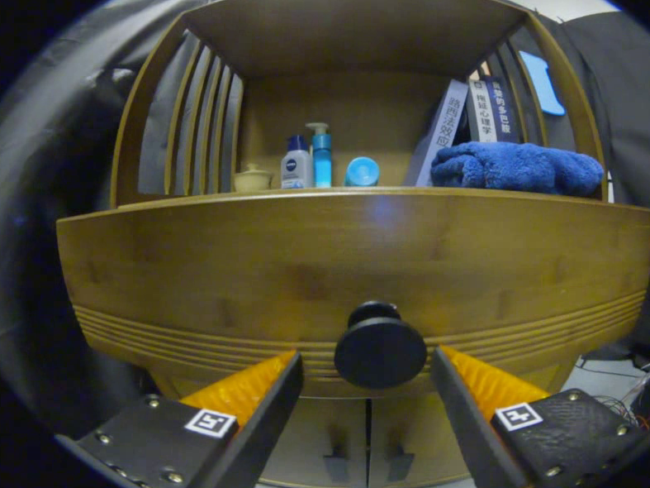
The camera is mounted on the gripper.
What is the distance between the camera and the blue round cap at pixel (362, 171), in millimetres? About 239 millimetres.
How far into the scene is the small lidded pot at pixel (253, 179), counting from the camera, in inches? Estimated at 18.0 inches.
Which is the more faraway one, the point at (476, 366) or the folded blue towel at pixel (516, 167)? The folded blue towel at pixel (516, 167), I'd say.
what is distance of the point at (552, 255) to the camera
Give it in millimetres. Around 169 millimetres.
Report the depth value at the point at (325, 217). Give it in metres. About 0.179 metres.
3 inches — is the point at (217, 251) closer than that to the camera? no
